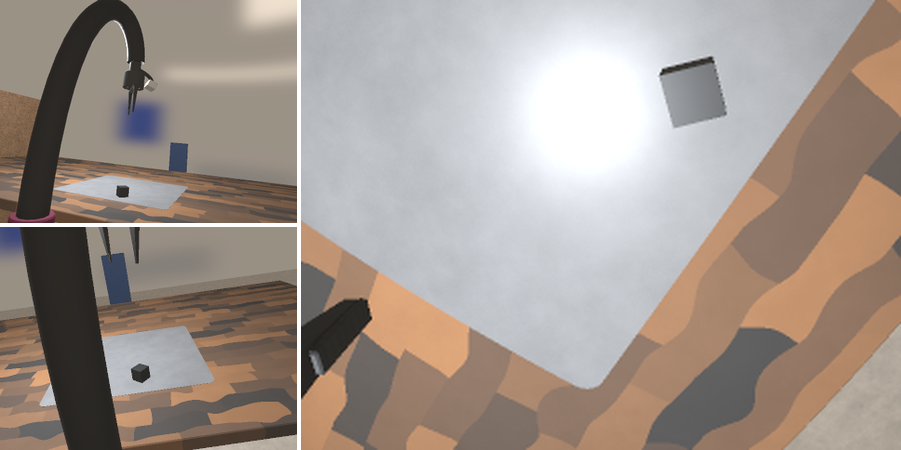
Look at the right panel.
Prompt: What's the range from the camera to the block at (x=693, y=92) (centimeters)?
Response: 34.1 centimeters

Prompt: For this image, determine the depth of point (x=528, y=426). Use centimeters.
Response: 49.9 centimeters

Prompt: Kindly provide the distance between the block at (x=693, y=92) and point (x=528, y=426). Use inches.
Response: 12.4 inches

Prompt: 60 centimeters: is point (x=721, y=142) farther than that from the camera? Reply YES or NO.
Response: NO

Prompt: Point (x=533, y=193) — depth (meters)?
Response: 0.416 meters

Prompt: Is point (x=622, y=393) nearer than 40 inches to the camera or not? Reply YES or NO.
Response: YES

